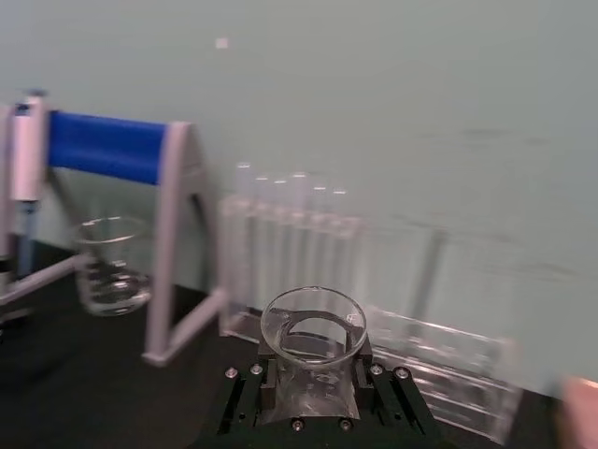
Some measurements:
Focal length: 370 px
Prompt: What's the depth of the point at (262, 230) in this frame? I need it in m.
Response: about 0.497 m

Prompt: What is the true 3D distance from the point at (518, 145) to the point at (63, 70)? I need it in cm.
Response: about 61.1 cm

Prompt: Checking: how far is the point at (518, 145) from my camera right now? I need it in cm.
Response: about 35.0 cm

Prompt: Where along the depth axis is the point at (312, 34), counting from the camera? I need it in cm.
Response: about 39.0 cm

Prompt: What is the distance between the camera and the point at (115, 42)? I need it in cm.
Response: about 49.0 cm

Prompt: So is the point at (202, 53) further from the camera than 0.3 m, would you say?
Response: yes

